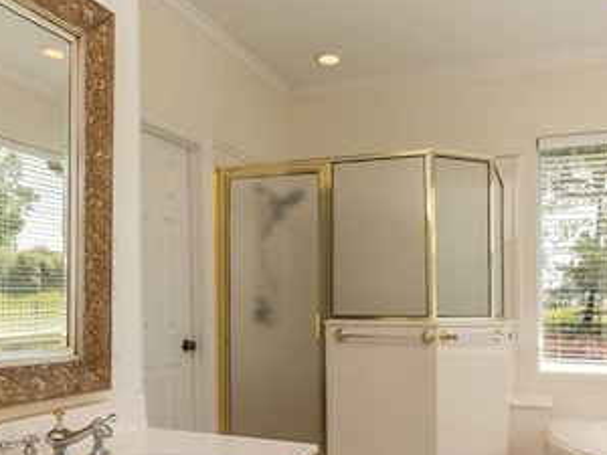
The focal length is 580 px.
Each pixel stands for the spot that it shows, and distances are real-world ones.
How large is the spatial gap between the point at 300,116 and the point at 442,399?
2.27 metres

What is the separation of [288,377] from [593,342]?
188 centimetres

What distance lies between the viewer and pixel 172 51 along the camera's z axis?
2.97 meters

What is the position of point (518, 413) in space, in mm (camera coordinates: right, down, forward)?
(1197, 1040, 3126)

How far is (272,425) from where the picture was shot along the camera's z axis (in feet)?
10.6

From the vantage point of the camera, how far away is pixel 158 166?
3015 mm

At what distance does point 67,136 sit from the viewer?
5.19 feet

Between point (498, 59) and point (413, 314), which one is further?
point (498, 59)

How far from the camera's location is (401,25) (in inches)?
129

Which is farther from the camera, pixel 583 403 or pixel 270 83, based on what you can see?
pixel 270 83

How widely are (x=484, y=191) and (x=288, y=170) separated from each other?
43.3 inches

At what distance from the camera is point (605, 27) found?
3.30 meters

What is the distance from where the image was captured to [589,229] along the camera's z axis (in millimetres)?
3571

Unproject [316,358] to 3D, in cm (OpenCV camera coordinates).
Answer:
(7, 75, 321)

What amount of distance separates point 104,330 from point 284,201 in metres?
1.87

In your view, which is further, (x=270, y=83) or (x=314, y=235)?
(x=270, y=83)

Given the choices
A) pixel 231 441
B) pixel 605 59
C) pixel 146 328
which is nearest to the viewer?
pixel 231 441

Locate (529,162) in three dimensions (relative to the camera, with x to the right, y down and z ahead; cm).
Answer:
(141, -39, 369)

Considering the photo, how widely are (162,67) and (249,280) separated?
1.22m

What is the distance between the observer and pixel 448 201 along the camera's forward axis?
10.2 ft

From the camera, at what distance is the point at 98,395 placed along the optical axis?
1.59 m

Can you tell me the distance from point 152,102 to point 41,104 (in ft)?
4.22

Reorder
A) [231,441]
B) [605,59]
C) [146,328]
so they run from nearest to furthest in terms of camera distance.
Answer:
[231,441] → [146,328] → [605,59]
